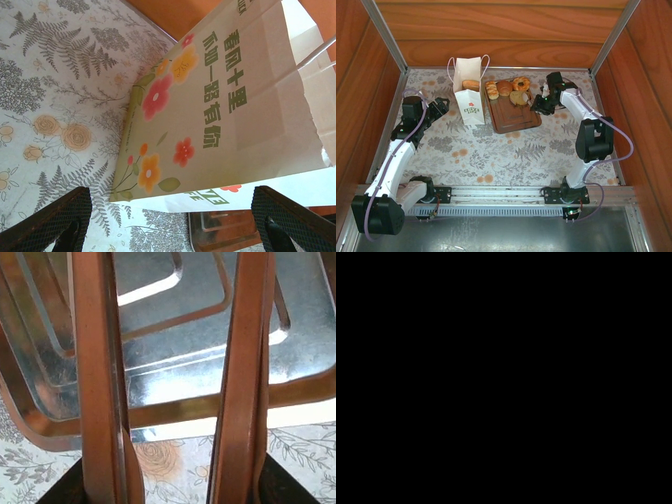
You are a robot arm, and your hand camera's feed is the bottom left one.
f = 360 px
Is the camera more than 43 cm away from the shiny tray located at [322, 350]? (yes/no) No
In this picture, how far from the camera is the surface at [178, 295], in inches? Around 7.7 in
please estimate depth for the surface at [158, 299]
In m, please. Around 0.201 m
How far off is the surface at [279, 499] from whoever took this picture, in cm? Around 7.5 cm
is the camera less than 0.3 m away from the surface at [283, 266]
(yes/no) Yes
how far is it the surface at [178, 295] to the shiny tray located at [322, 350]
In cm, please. Around 7.9 cm
